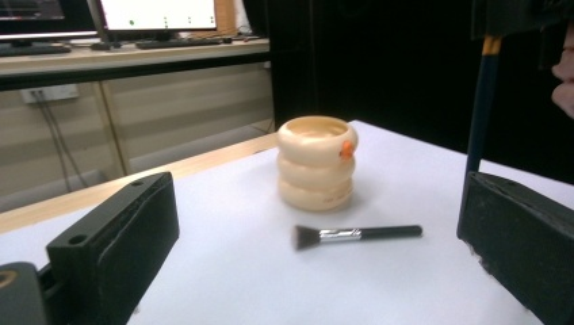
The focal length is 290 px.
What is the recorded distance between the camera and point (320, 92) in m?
1.56

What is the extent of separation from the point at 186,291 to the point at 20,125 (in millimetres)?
1314

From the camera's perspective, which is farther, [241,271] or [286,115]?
[286,115]

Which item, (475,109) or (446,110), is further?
(446,110)

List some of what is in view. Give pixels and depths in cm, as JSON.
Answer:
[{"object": "pot", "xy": [316, 161], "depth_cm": 33.7}]

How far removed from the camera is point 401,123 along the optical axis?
120.6 cm

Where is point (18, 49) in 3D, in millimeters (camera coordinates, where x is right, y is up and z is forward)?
(-1180, 498, 1282)

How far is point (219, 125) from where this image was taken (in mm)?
1777

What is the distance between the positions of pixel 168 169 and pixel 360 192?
33.0 centimetres

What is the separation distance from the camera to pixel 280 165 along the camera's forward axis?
372 mm

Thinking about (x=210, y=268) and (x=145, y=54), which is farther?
(x=145, y=54)

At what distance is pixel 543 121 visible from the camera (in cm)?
86.2

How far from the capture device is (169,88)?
1505 mm

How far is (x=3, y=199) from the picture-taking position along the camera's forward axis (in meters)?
1.29

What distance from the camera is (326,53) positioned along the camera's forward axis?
4.724 feet

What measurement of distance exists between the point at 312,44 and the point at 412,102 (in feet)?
1.97

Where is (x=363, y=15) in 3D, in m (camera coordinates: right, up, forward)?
(0.319, 0.616, 1.221)

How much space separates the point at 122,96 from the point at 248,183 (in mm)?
1223
